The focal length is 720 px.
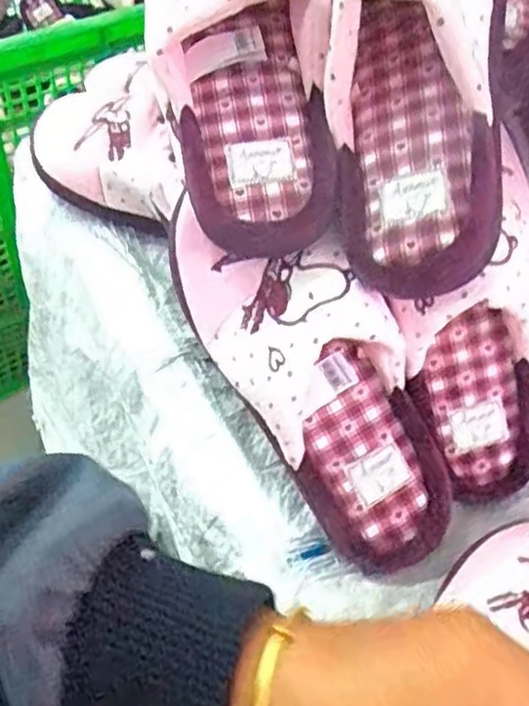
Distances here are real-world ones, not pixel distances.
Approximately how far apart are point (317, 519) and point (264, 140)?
0.675 feet

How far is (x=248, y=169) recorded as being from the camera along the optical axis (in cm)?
36.7

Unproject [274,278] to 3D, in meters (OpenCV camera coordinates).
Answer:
(0.005, -0.039, 0.377)

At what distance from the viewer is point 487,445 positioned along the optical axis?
17.23 inches

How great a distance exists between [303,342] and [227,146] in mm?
111

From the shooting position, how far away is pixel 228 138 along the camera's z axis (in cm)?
37.2

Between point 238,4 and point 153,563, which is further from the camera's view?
point 238,4

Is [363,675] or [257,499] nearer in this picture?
[363,675]

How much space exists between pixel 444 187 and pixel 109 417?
0.33m

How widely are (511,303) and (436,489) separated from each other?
0.11 meters

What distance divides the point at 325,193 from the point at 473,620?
0.21 m

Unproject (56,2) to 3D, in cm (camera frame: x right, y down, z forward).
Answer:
(-41.8, -70.2, 140.1)

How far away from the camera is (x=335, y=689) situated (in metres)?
0.25

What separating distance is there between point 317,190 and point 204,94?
0.271 feet

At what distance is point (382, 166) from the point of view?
362mm

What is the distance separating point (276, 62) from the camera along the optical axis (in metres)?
0.38

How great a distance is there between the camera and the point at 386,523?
402 mm

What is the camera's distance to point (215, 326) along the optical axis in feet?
1.27

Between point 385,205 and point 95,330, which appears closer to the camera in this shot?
point 385,205

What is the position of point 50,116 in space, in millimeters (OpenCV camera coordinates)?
(-172, -189, 566)

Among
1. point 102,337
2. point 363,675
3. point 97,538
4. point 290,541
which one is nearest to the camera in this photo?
point 363,675

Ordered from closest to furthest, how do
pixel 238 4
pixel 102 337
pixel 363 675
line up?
pixel 363 675
pixel 238 4
pixel 102 337

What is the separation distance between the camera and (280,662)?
257 millimetres
